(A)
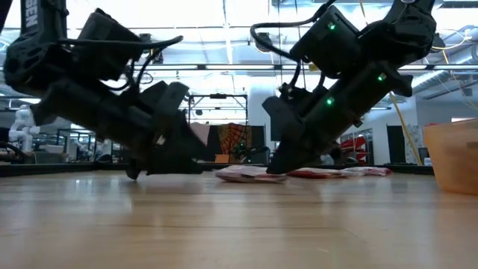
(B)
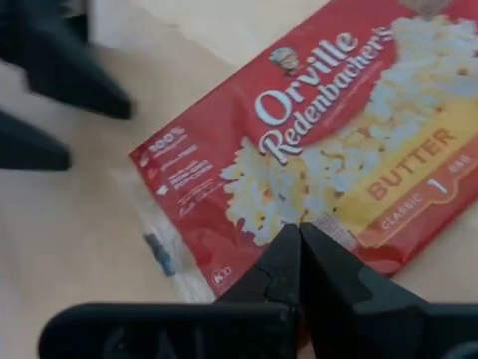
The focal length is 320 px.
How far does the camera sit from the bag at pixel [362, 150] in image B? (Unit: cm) ~11.7cm
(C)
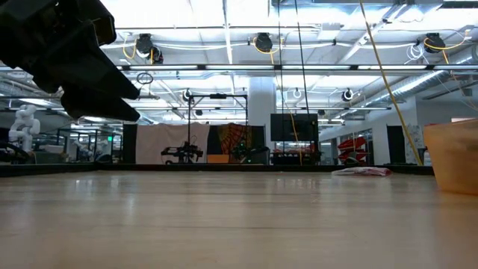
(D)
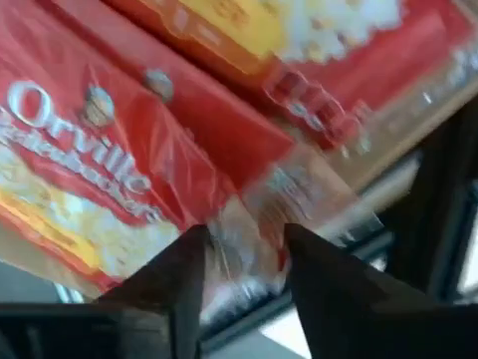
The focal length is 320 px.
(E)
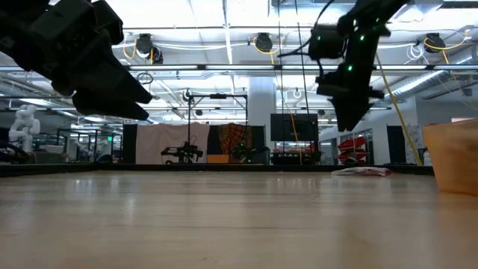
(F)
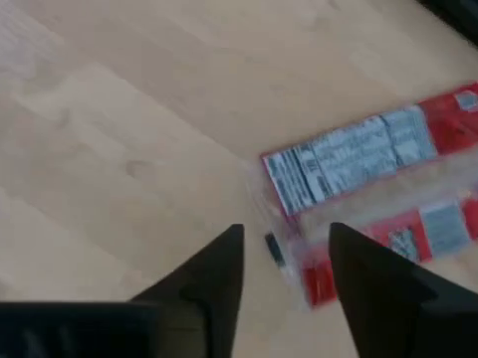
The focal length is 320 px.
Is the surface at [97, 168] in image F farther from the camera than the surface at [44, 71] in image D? yes
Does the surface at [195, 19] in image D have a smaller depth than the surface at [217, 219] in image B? yes
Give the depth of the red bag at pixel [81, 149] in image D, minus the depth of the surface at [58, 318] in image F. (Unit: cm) 7.6cm
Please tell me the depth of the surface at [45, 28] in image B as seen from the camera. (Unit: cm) ~15.2cm
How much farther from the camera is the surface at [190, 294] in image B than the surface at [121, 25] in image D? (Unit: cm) 2.5cm
